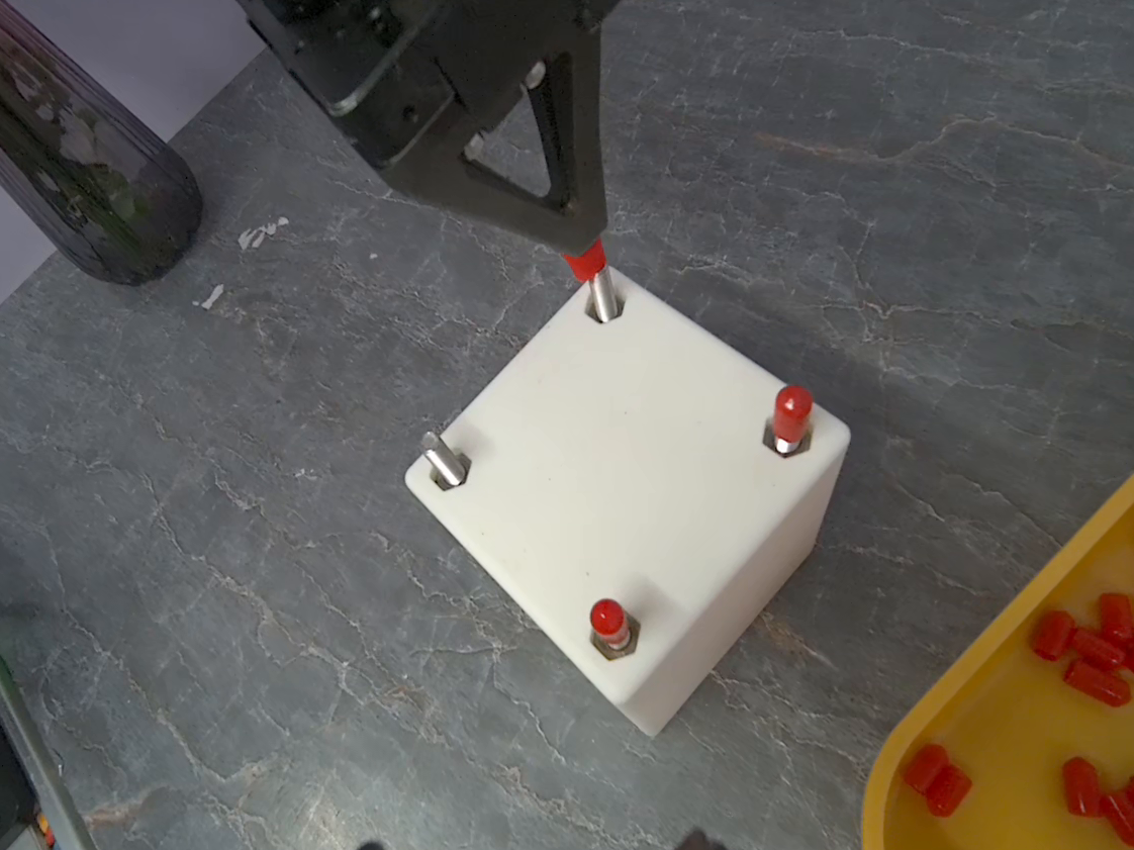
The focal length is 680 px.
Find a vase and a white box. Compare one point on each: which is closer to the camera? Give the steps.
Vase: at (73, 157), depth ≈ 41.5 cm
White box: at (625, 494), depth ≈ 22.0 cm
Compare the depths: 22.0 < 41.5
Closer to the camera: white box
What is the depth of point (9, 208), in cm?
52.2
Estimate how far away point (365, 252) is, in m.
0.44
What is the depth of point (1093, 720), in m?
0.26
